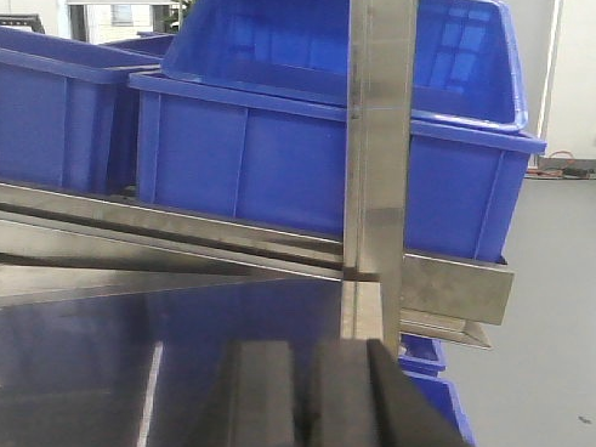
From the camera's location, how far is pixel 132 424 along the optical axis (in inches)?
14.86

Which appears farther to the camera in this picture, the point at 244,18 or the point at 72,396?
the point at 244,18

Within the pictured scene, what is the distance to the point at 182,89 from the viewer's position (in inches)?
26.29

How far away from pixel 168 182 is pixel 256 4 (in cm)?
39.3

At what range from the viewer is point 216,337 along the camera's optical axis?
1.630ft

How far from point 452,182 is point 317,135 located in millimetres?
161

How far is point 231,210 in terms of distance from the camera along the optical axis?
0.71m

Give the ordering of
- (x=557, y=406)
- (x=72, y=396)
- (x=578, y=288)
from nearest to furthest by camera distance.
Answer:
(x=72, y=396)
(x=557, y=406)
(x=578, y=288)

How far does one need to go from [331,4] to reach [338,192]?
39.4cm

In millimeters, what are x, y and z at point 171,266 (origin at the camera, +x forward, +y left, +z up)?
(660, 138, -47)

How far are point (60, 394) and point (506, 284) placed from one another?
1.536 feet

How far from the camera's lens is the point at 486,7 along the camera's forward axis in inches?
34.87

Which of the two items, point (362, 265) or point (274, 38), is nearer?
point (362, 265)

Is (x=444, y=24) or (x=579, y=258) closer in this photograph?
(x=444, y=24)

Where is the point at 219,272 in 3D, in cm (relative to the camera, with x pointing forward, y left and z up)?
(65.8, 8.6, -5.4)

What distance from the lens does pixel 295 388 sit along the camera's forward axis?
0.331 feet

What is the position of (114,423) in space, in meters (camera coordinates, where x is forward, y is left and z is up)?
(0.379, 0.114, -0.124)

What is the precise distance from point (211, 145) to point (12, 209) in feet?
0.79

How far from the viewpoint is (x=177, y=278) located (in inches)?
24.55

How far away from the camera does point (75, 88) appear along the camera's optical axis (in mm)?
681

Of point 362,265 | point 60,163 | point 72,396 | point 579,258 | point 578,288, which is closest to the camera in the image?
point 72,396

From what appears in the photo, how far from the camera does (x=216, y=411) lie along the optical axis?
9.5cm

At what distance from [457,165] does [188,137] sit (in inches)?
12.02
